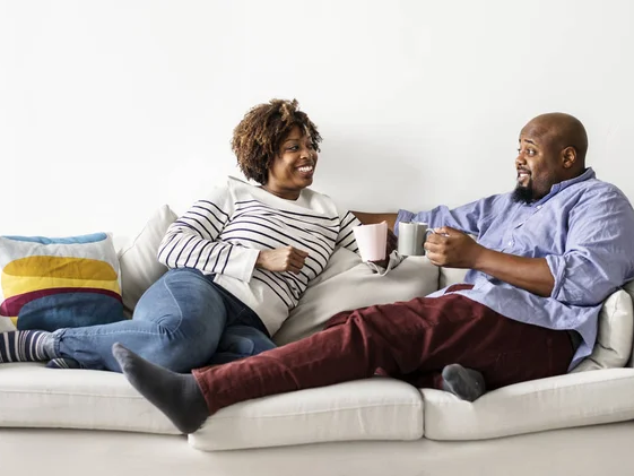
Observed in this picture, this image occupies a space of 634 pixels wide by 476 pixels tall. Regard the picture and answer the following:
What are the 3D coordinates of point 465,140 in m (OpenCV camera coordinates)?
(0.56, -0.37, 2.85)

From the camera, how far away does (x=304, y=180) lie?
254 cm

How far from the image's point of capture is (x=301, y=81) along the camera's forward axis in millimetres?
2785

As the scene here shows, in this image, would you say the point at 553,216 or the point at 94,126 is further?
the point at 94,126

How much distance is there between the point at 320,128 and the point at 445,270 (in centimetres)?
71

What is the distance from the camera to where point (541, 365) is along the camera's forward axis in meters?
2.05

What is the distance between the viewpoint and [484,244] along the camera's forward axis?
2.48 metres

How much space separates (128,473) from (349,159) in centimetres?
143

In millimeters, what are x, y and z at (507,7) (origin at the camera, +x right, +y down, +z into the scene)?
(710, -858, 2797)

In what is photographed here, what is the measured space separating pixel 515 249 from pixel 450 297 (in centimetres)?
32

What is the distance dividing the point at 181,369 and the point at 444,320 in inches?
28.8

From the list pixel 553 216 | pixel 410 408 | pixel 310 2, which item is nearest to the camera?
pixel 410 408

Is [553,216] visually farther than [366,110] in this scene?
No

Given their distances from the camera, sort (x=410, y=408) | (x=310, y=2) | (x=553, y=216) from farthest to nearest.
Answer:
(x=310, y=2) → (x=553, y=216) → (x=410, y=408)

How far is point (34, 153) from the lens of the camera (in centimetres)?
278

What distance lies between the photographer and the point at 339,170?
285 centimetres

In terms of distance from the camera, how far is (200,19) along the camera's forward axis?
108 inches

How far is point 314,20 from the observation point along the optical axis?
2768 millimetres

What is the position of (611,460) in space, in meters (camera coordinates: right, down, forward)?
(0.78, 0.59, 1.98)

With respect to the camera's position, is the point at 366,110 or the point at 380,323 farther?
the point at 366,110

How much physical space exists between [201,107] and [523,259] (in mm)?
1314

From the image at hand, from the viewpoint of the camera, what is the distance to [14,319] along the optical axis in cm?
226

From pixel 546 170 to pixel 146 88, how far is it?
1450 millimetres
